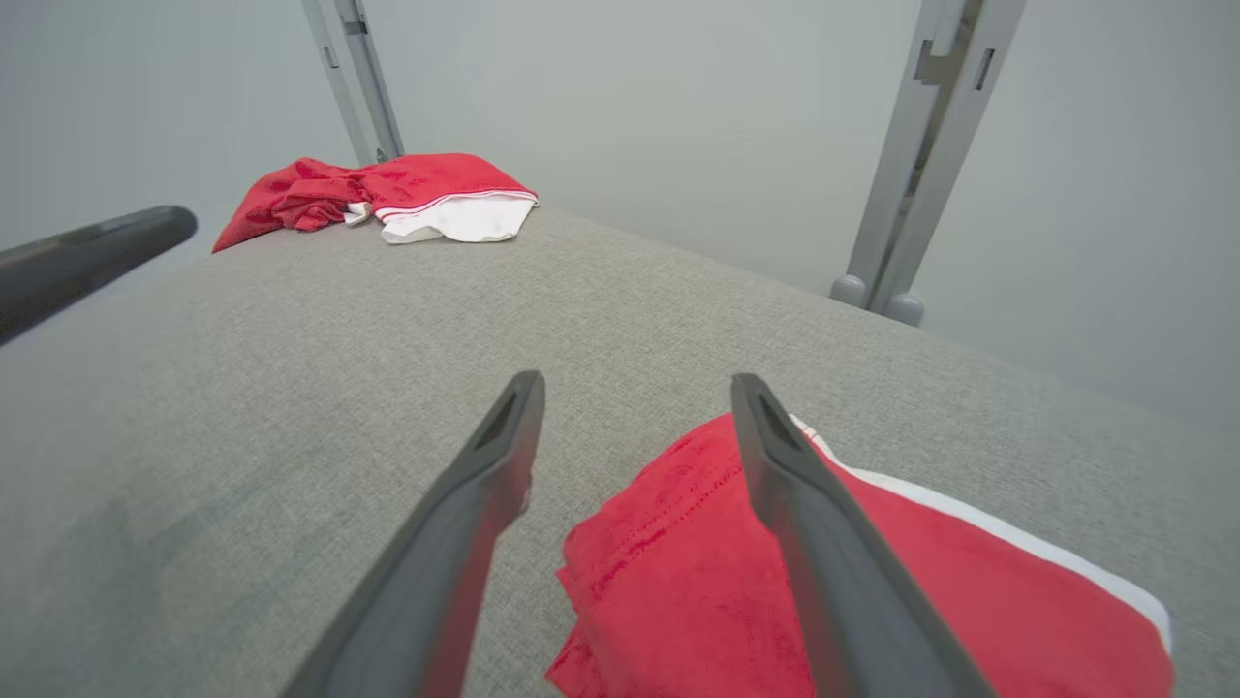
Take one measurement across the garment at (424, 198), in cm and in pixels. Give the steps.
Actual span ≈ 31.4 cm
Edges: (239, 205), (535, 194)
Span in the image = √((535 - 239)² + (205 - 194)²) = 296 px
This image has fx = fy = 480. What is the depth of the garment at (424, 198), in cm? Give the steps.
Distance from the camera = focal length · actual span / span in the image = 480 · 31.4 / 296 = 50.9 cm
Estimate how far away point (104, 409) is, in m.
0.287
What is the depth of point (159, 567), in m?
0.207
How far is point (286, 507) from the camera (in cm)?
22.3
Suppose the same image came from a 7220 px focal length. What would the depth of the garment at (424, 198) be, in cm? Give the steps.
Distance from the camera = focal length · actual span / span in the image = 7220 · 31.4 / 296 = 765.9 cm
